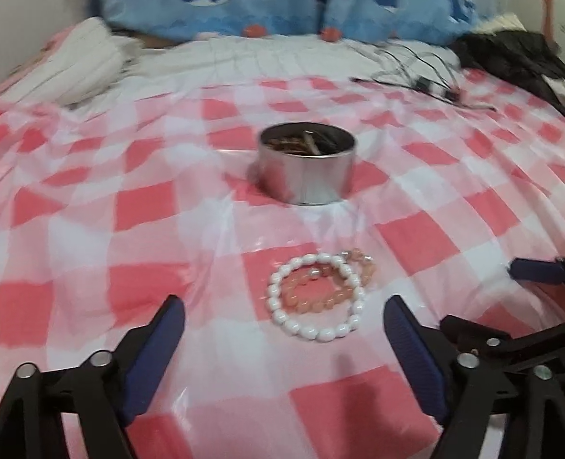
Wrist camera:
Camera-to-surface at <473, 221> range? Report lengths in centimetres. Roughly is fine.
Looks like 23cm.
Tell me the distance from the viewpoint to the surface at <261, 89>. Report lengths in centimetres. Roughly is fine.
Maybe 48cm.
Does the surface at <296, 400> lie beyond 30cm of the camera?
No
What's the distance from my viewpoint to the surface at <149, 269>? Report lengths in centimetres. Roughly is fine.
Looks like 18cm.
